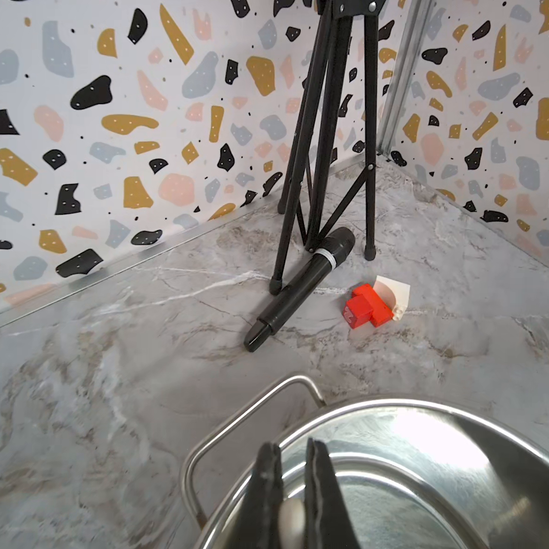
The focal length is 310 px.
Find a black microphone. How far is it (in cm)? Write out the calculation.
Pixel: (336, 247)
Endpoints: (244, 345), (351, 231)
Size in the image = √((351 - 244)² + (345 - 231)²) = 156 px
Physical size ≈ 22.8 cm
Depth = focal length · physical size / size in the image = 310 · 22.8 / 156 = 45.3 cm
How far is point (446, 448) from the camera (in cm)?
23.7
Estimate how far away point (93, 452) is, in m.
0.324
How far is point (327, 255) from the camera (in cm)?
45.4
